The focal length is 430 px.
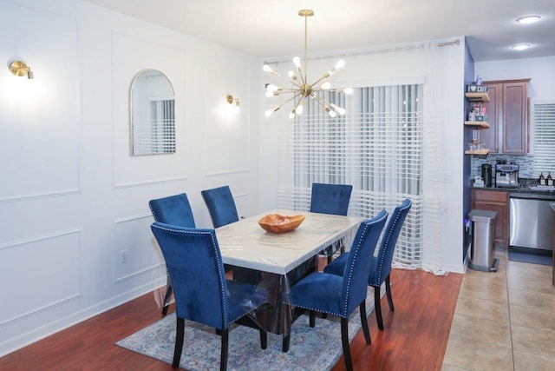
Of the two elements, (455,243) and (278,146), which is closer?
(455,243)

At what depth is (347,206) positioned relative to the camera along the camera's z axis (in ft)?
14.4

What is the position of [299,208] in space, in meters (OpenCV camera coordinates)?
(0.28, 0.30, 5.50)

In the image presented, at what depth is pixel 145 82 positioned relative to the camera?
3.90 metres

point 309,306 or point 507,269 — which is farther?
point 507,269

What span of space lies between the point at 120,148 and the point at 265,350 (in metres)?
2.08

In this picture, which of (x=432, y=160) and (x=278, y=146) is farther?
(x=278, y=146)

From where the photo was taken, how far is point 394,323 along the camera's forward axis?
11.1 ft

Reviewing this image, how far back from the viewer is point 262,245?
116 inches

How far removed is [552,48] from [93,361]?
5.72 metres

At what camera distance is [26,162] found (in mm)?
2967

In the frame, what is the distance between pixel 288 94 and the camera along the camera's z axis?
542cm

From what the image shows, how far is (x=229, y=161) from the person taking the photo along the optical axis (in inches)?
202

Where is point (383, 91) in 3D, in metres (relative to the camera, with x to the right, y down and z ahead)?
(1.21, -1.07, 4.88)

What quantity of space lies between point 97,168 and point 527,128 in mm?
5221

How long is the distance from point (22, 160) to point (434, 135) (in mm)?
3798

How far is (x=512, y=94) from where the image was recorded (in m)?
5.59

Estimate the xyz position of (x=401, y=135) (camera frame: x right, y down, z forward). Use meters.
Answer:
(1.38, -0.56, 4.77)

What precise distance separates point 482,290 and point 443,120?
1.78 meters

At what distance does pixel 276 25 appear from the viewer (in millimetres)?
4012

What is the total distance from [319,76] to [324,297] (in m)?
3.24

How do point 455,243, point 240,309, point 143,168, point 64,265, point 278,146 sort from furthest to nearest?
point 278,146
point 455,243
point 143,168
point 64,265
point 240,309

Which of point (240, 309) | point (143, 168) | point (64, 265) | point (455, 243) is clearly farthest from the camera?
point (455, 243)
